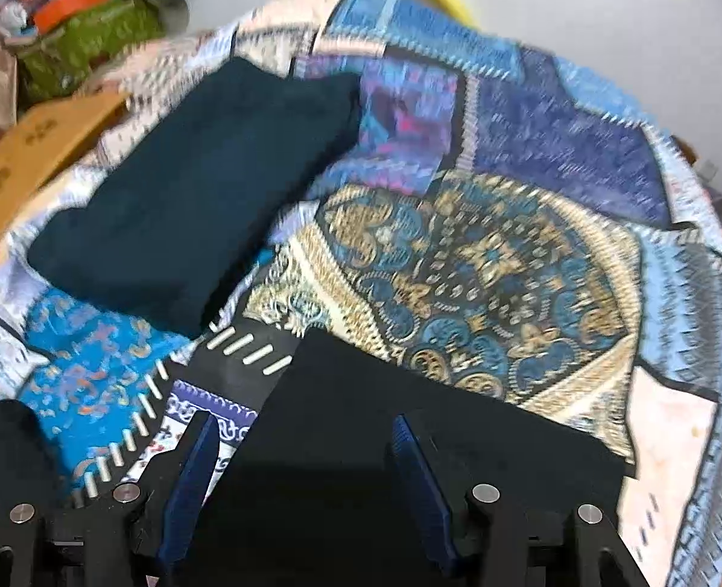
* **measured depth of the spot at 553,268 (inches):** 8
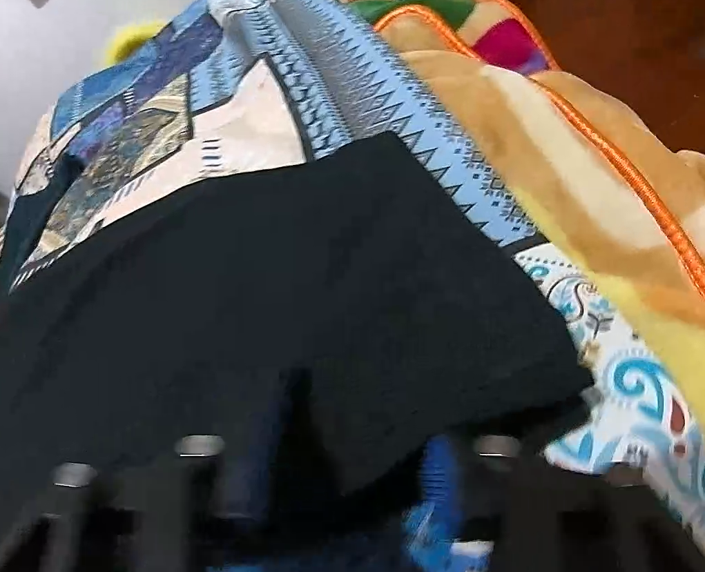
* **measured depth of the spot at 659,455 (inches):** 3
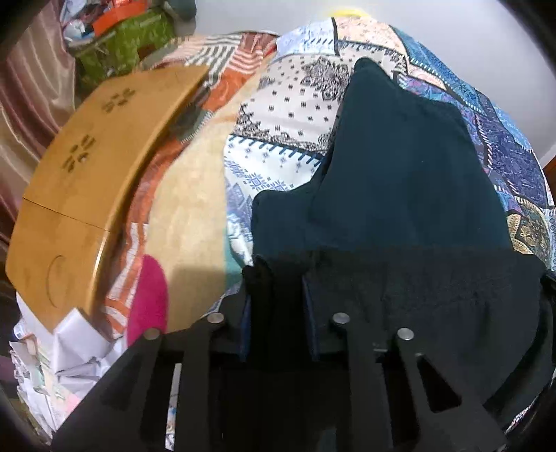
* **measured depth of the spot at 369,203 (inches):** 6
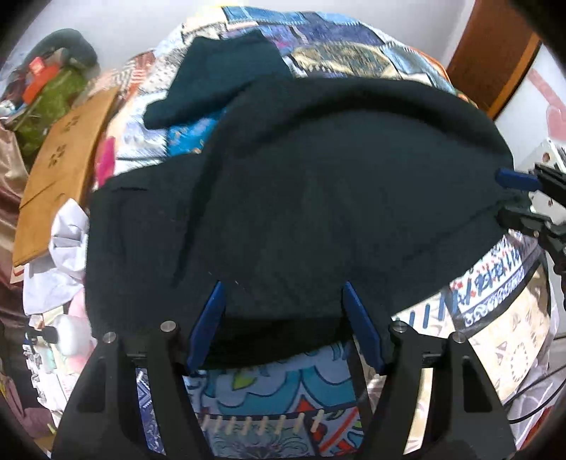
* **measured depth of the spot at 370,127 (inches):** 6
